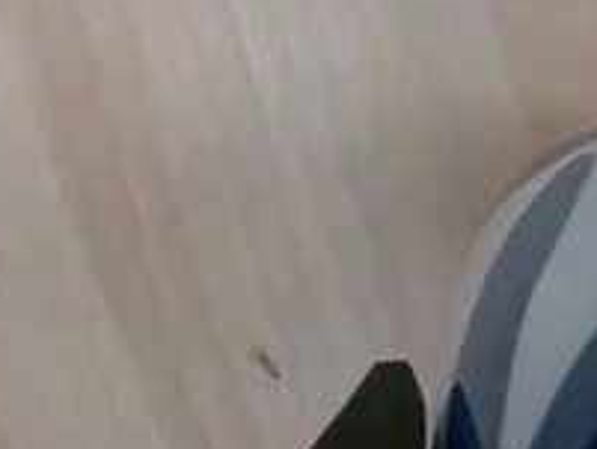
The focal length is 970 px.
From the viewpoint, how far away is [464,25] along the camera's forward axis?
170 mm

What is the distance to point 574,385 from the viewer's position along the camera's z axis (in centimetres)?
7.5

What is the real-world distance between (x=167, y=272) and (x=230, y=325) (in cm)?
1.6

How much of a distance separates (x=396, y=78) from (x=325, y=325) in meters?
0.048

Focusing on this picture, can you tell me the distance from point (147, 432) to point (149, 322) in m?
0.022

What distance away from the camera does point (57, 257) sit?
0.616ft

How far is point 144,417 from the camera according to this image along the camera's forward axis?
191 mm

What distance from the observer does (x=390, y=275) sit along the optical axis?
179mm

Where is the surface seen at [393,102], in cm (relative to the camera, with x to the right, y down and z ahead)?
(1.7, -2.2, 17.4)

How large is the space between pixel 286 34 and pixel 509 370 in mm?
101

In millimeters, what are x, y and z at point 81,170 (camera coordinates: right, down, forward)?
(-40, -10, 184)

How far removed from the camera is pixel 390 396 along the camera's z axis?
0.095 meters

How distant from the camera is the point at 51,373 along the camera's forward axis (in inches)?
7.55

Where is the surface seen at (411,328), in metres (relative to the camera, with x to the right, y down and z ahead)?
(0.021, 0.020, 0.180)

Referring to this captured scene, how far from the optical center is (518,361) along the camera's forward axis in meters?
0.089

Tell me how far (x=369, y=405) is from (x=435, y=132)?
0.091 metres

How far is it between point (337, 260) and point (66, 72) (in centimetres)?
6.1

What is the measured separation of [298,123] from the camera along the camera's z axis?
0.177 metres
